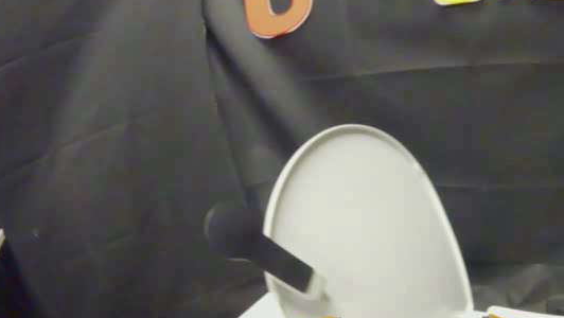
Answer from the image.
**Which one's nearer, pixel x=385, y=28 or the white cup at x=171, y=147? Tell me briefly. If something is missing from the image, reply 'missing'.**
missing

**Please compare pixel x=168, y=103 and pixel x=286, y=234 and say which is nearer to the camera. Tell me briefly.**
Going with pixel x=286, y=234.

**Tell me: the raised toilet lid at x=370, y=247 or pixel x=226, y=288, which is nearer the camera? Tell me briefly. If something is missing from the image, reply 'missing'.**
I'd say the raised toilet lid at x=370, y=247.

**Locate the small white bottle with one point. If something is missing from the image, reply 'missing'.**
missing

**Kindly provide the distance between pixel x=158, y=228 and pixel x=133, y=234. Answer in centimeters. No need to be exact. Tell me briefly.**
Looks like 10cm.

